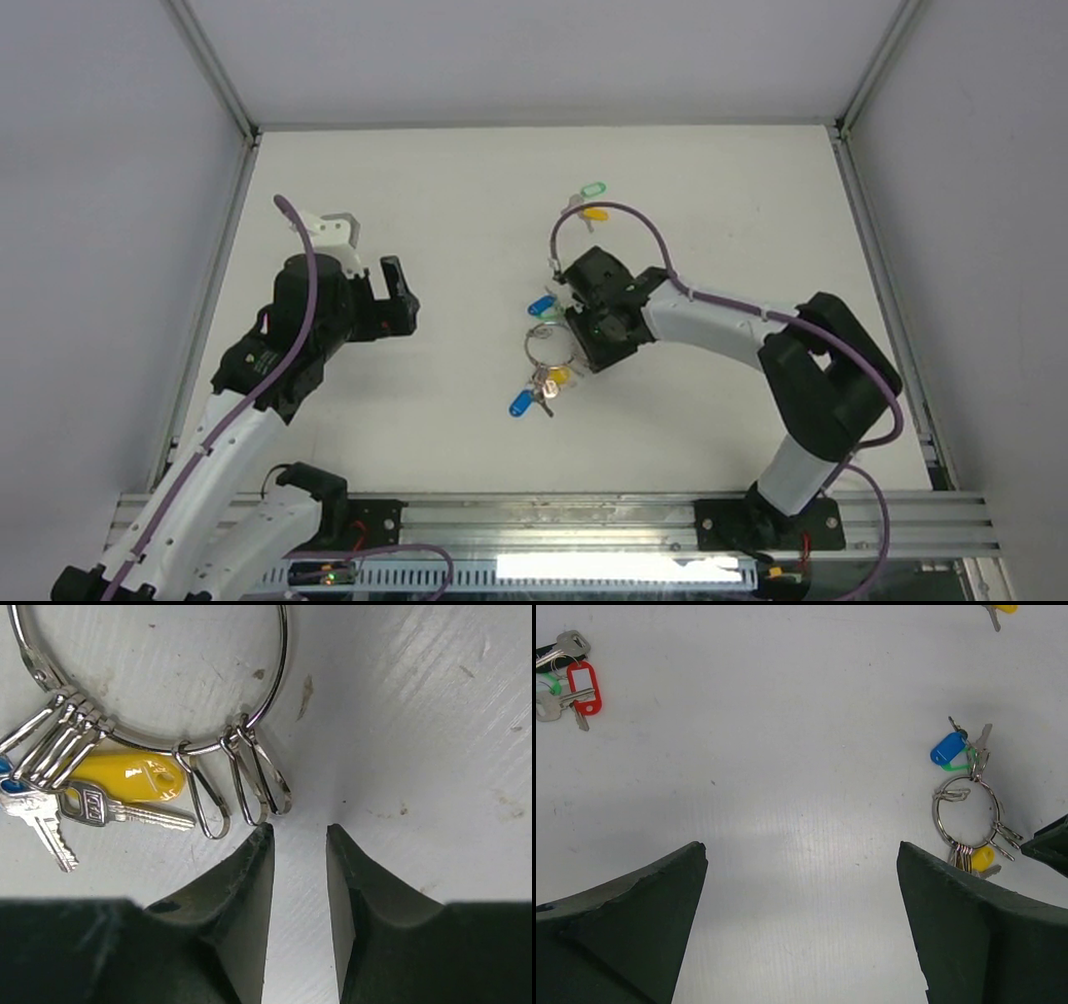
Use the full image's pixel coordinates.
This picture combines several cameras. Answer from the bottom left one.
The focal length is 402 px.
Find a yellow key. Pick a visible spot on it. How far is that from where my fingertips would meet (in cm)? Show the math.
Where the fingertips would meet: at (299, 831), depth: about 14.9 cm
Yellow key: at (128, 781), depth: about 14.7 cm
Ahead = object depth - fingertip depth = 14.7 - 14.9 = -0.2 cm
Right of the fingertips: about -6.4 cm
Down from the fingertips: about -1.8 cm
Total distance = sqrt(ahead^2 + right^2 + down^2) = sqrt((-0.2)^2 + (-6.4)^2 + (-1.8)^2) = 6.7 cm
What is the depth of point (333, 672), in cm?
12.5
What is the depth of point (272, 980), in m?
0.211
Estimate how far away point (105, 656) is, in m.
0.127
